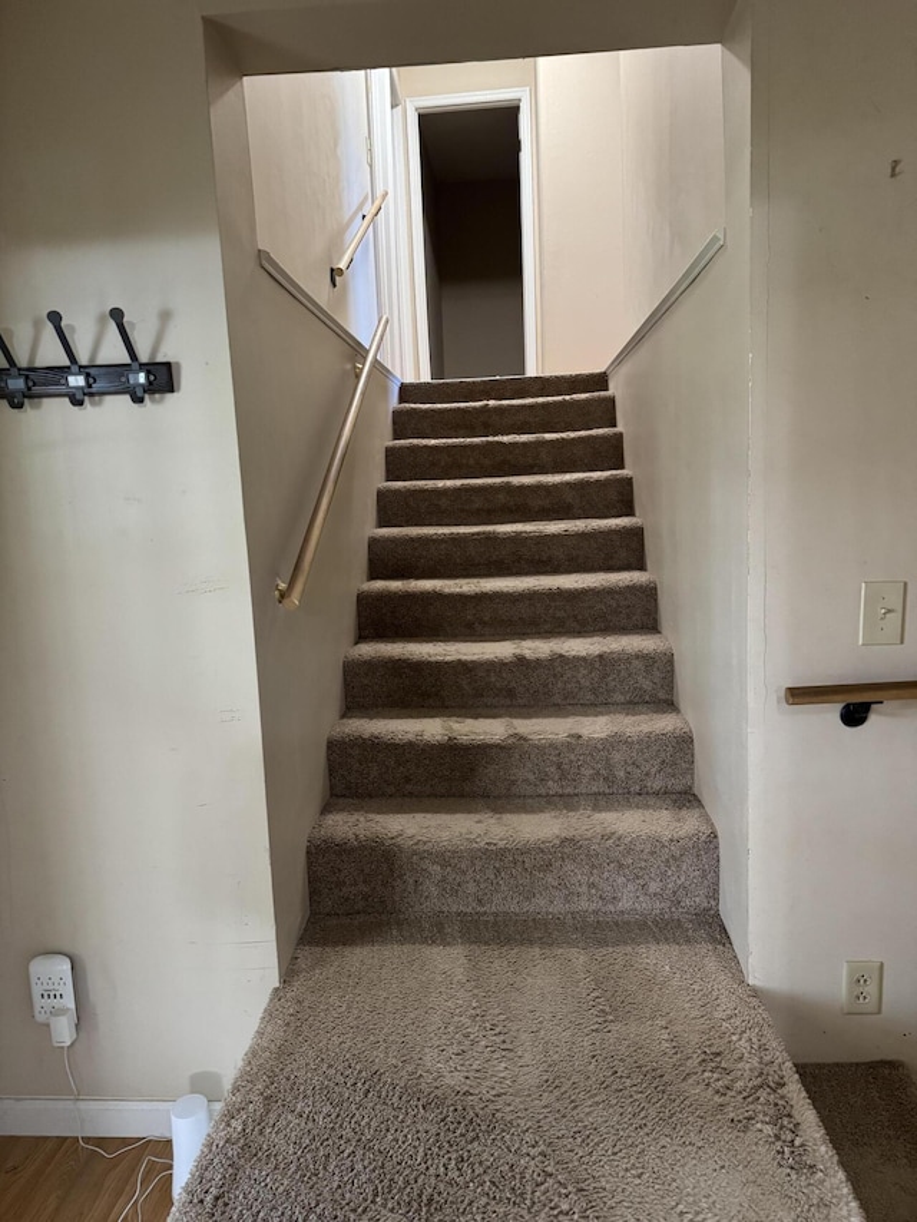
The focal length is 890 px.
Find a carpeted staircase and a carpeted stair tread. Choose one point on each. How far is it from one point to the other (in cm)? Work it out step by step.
Carpeted staircase: pixel (512, 679), depth ~ 251.3 cm
Carpeted stair tread: pixel (515, 855), depth ~ 202.3 cm
Gap in the image plane ~ 36.5 cm
Depth gap = 251.3 - 202.3 = 49.0 cm
Distance = sqrt(gap in the image plane**2 + depth gap**2) = sqrt(36.5**2 + 49.0**2) = 61.1 cm
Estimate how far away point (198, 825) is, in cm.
183.8
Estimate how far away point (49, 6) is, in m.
1.647
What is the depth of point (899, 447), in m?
1.657
